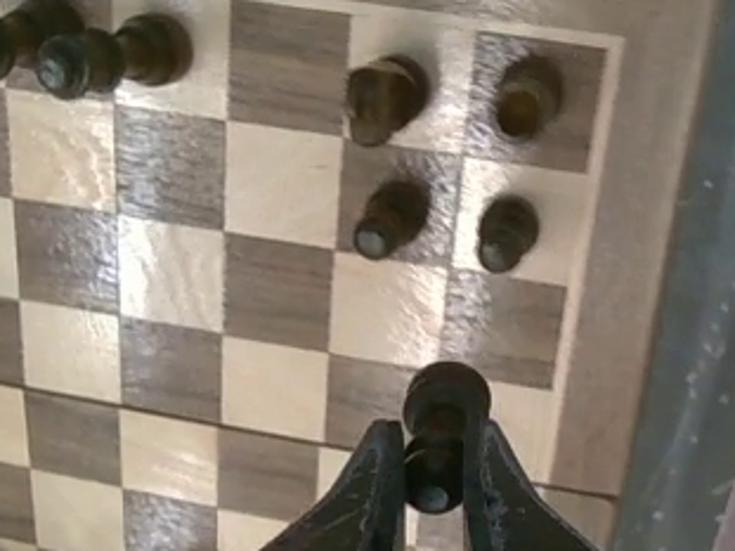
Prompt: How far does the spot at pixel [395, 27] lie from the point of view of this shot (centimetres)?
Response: 22.3 cm

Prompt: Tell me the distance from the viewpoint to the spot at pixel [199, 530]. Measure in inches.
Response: 11.3 in

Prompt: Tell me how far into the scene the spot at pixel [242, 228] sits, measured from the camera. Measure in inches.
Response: 9.9 in

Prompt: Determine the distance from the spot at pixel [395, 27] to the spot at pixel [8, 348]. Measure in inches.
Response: 5.9 in

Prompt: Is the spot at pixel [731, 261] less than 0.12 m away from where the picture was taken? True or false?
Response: False

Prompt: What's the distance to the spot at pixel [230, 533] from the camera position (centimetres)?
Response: 28.5 cm

